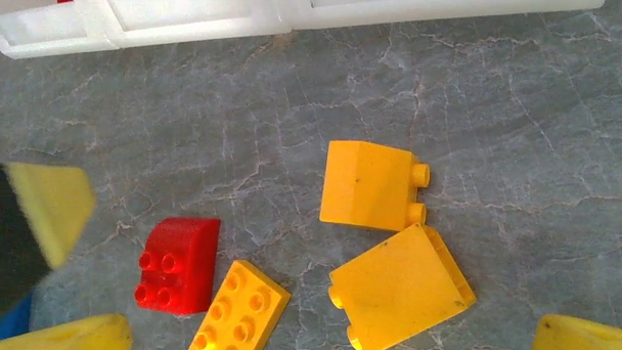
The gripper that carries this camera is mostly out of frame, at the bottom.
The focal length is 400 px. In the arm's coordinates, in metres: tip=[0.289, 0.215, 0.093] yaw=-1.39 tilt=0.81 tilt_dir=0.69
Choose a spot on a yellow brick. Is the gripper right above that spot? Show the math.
Yellow brick: at (405, 285)
Spot straight below the gripper: (394, 317)
Gap right in the picture ≈ 0.005 m
Gap up in the picture ≈ 0.010 m
Picture right, in the arm's axes = (cos(yaw), sin(yaw)) = (cos(-1.39), sin(-1.39)) = (0.180, -0.984)
Picture up, in the arm's axes = (-sin(yaw), cos(yaw)) = (0.984, 0.180)
Move = gap right × picture right + gap up × picture up = 0.005 × (0.180, -0.984) + 0.010 × (0.984, 0.180) = (0.011, -0.003) m
New position = tip + move = (0.289, 0.215) + (0.011, -0.003) = (0.300, 0.212) m
Length of the move = √(0.011² + (-0.003)²) = 0.011 m
Lined up (within 0.02 m)? 0.011 < 0.02, so yes
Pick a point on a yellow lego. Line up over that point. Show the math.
Yellow lego: at (239, 322)
Spot straight below the gripper: (394, 317)
Gap right in the picture ≈ -0.078 m
Gap up in the picture ≈ -0.007 m
Picture right, in the arm's axes = (cos(yaw), sin(yaw)) = (cos(-1.39), sin(-1.39)) = (0.180, -0.984)
Picture up, in the arm's axes = (-sin(yaw), cos(yaw)) = (0.984, 0.180)
Move = gap right × picture right + gap up × picture up = -0.078 × (0.180, -0.984) + (-0.007) × (0.984, 0.180) = (-0.021, 0.075) m
New position = tip + move = (0.289, 0.215) + (-0.021, 0.075) = (0.268, 0.290) m
Length of the move = √((-0.021)² + 0.075²) = 0.078 m
Lined up before moving (within 0.02 m)? 0.078 ≥ 0.02, so no
